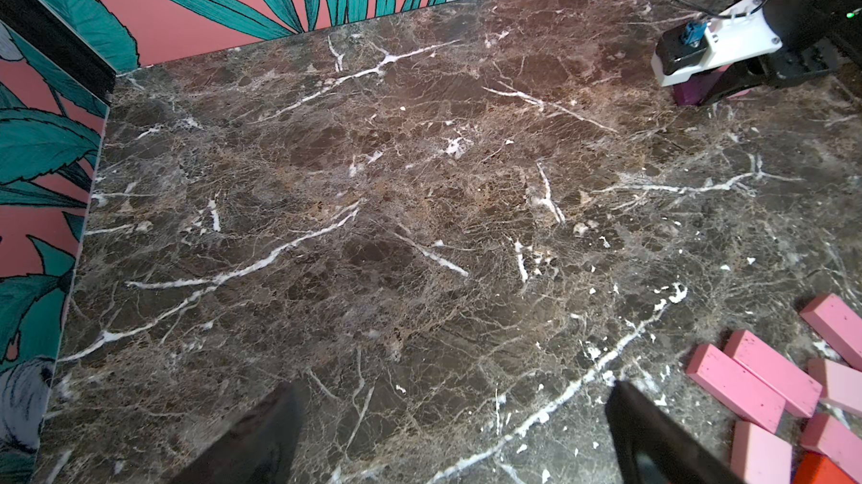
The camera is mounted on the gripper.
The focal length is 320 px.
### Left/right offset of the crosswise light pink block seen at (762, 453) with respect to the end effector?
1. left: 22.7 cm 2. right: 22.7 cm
2.

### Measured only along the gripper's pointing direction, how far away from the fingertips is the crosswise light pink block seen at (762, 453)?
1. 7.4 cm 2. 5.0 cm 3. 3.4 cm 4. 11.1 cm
1.

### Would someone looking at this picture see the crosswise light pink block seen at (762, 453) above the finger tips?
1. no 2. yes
1.

